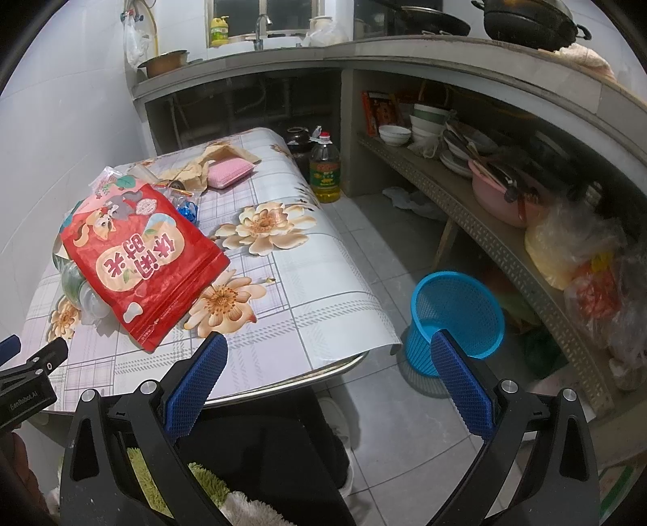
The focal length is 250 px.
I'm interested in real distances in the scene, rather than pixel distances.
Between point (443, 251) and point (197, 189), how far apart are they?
2.332 ft

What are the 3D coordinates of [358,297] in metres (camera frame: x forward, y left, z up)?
(0.240, -0.027, -0.032)

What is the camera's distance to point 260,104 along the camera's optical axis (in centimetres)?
122.1

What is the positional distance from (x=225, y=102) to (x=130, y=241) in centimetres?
139.6

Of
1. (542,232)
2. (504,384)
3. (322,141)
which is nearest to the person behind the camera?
(504,384)

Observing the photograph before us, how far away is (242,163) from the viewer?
0.417 metres

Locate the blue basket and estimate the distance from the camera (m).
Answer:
(459, 319), 0.667 m

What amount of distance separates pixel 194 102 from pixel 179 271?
1.581 metres

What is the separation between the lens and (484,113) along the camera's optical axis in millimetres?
748

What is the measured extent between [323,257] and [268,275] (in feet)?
0.210

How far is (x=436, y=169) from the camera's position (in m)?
0.719

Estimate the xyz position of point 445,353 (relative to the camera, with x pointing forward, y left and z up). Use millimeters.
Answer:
(91, -48, -37)

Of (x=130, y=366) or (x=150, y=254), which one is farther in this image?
(x=150, y=254)

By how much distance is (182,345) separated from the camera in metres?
0.195

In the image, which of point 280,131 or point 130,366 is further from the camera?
point 280,131

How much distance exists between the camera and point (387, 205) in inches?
48.68

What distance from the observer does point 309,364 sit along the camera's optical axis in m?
0.187

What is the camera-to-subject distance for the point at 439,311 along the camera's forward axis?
2.273 ft
